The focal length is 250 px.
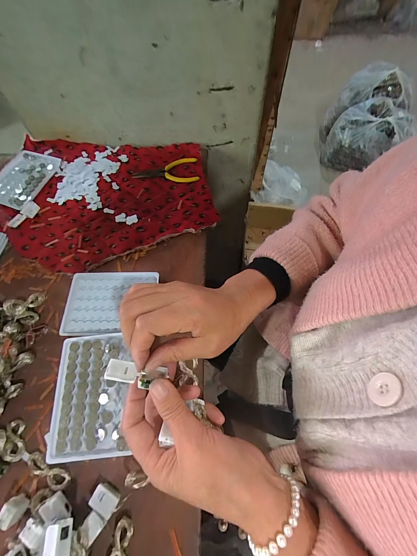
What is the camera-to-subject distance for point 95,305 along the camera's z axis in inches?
14.08

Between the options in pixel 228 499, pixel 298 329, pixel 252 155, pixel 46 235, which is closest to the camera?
pixel 228 499

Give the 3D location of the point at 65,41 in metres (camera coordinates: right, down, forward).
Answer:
(-0.209, -0.346, 0.359)

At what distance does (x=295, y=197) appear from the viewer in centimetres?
127.6

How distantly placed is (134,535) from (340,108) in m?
2.173

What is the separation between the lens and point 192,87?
40.9 cm

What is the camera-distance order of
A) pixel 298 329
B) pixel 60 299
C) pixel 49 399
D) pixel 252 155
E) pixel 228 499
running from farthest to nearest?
pixel 252 155 → pixel 60 299 → pixel 49 399 → pixel 298 329 → pixel 228 499

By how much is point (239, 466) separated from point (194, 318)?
120 millimetres

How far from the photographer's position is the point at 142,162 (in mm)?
476

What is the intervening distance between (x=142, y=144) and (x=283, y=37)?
2.144ft

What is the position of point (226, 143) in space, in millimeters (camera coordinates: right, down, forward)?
(36, -279, 508)

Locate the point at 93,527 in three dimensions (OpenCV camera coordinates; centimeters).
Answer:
(-11.5, 25.0, 24.6)

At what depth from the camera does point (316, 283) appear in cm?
28.5

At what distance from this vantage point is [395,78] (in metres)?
1.489

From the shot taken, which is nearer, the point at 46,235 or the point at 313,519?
the point at 313,519

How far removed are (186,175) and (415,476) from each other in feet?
1.528

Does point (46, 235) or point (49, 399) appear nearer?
point (49, 399)

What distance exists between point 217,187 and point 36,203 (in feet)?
1.272

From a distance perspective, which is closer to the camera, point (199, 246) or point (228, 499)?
point (228, 499)

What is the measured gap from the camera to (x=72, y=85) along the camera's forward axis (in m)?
0.409

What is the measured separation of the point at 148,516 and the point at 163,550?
3.2cm

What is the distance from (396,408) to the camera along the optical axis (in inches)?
6.59

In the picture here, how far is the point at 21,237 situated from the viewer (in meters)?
0.411
